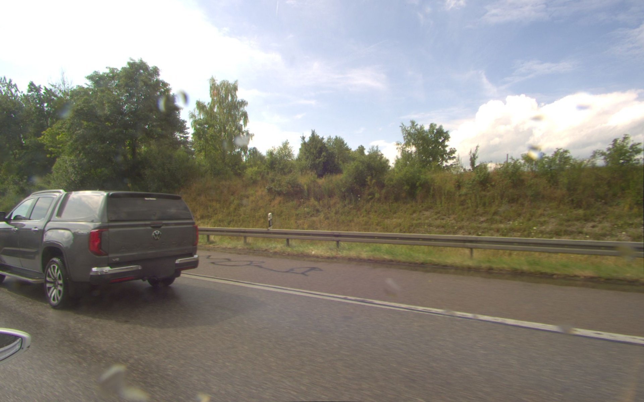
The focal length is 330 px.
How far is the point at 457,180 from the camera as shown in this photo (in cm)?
1673

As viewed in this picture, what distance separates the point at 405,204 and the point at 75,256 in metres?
14.7

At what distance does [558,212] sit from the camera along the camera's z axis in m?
13.5

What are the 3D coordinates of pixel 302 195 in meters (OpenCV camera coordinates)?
(-1.24, -0.68, 20.66)

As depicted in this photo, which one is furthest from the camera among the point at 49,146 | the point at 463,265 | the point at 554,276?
the point at 49,146

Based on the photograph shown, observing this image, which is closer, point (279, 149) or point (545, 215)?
point (545, 215)

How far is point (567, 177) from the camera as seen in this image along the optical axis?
13.8m

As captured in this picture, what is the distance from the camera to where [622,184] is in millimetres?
13426

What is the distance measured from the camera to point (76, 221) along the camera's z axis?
4.95m

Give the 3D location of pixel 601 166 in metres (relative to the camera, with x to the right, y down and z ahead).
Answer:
(12.61, -1.74, 14.90)

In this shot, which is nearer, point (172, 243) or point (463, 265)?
point (172, 243)

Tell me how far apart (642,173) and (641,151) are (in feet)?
3.18

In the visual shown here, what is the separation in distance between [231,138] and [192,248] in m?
45.6

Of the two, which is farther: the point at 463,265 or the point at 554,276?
the point at 463,265

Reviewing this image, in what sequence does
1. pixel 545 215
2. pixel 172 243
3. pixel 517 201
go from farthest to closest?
pixel 517 201 → pixel 545 215 → pixel 172 243

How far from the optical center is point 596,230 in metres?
12.1

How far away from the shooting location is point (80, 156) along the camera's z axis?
1087 inches

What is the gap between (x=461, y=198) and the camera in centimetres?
1617

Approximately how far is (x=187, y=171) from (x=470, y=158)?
2705 centimetres

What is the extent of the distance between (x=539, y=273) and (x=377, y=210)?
10.2 m

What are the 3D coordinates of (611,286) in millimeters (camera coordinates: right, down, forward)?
(5840, 1550, 6652)

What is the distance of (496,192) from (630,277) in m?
9.26

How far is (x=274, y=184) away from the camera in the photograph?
22917 millimetres
